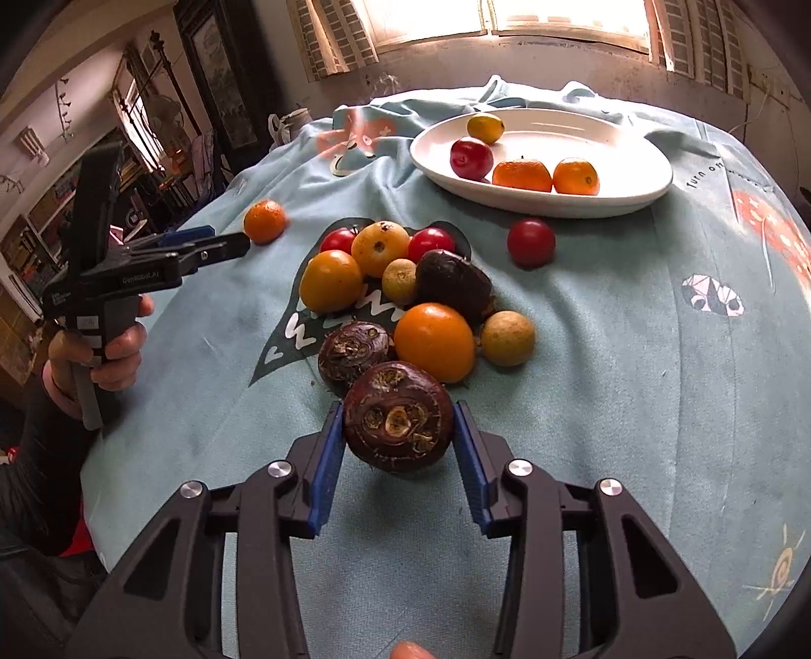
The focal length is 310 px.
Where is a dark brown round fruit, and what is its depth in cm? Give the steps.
Position in the image: (398, 410)
Edge pixels: (398, 361), (398, 472)
Apparent span = 472 - 361 = 111 px
Actual span: about 4.2 cm
Depth = focal length * actual span / apparent span = 310 * 4.2 / 111 = 11.7 cm
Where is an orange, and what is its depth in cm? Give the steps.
Position in the image: (432, 335)
Edge pixels: (400, 320), (474, 360)
Apparent span = sqrt((474 - 400)^2 + (360 - 320)^2) = 84 px
Actual span: about 3.9 cm
Depth = focal length * actual span / apparent span = 310 * 3.9 / 84 = 14.4 cm
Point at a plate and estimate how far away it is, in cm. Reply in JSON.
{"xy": [634, 172], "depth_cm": 21.2}
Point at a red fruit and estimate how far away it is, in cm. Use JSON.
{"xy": [530, 239], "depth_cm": 16.8}
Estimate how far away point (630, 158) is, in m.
0.22
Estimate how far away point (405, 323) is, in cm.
14.4
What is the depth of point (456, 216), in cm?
21.9
